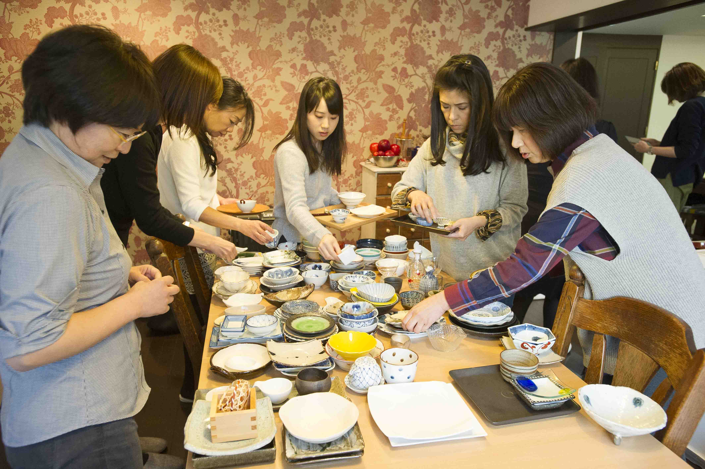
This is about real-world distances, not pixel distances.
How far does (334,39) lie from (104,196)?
3225mm

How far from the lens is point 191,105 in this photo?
2006mm

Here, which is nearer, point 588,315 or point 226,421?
point 226,421

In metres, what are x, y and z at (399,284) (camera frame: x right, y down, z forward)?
(0.19, 0.20, 1.94)

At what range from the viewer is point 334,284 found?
1941 mm

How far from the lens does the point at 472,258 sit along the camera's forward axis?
7.20 feet

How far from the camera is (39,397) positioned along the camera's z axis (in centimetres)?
102

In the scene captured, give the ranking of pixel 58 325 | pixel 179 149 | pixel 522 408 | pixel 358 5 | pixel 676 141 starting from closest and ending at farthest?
pixel 58 325 → pixel 522 408 → pixel 179 149 → pixel 676 141 → pixel 358 5

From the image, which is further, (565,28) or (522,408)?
(565,28)

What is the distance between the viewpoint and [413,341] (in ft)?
5.08

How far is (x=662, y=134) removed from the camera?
12.0 ft

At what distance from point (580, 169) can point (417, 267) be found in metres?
0.80

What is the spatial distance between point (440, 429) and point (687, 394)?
1.76ft

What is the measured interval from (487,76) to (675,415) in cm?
143

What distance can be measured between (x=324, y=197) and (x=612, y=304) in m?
1.58

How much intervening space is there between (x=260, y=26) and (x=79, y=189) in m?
3.66

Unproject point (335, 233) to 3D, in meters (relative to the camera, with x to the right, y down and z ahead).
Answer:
(-0.18, -0.01, 4.99)

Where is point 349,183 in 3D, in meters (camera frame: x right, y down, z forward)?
(-0.03, -0.51, 4.82)

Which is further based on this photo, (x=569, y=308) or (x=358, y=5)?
(x=358, y=5)

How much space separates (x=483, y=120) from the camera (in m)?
2.04

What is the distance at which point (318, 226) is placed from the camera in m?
2.13

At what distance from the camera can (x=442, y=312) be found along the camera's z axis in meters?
1.48

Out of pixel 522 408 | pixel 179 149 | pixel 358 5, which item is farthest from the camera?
pixel 358 5
